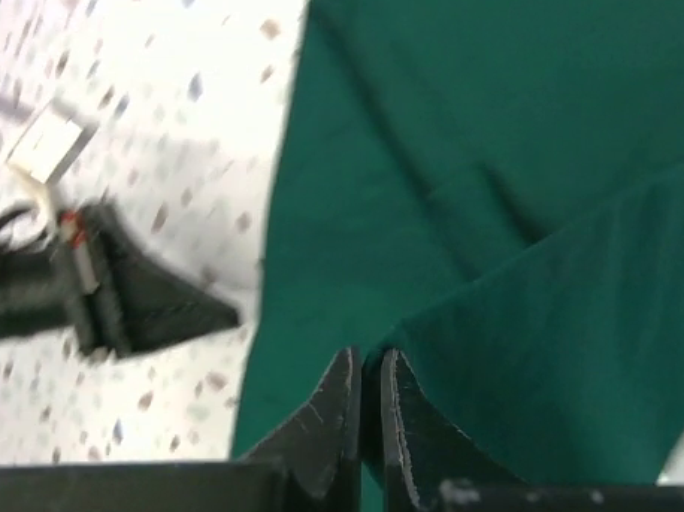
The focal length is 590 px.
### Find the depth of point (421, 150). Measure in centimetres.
40.3 centimetres.

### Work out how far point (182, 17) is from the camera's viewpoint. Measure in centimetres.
51.3 centimetres.

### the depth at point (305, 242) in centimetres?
44.7 centimetres.

